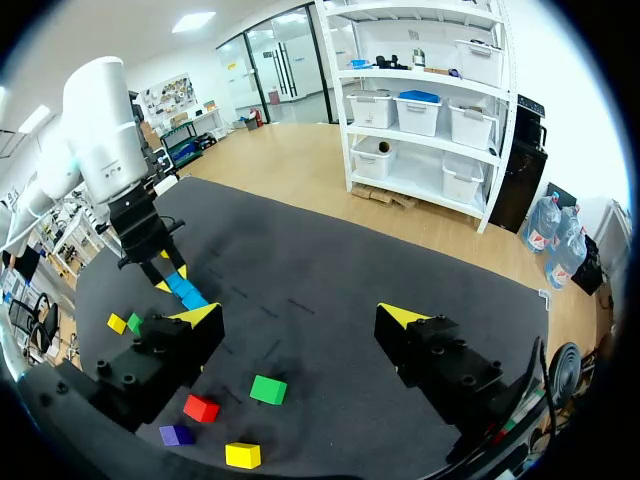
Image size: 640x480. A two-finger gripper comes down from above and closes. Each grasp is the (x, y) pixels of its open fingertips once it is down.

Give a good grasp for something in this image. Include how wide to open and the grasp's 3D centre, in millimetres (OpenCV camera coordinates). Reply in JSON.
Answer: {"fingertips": [[269, 363], [273, 419]], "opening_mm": 75, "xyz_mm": [-42, 189, 197]}

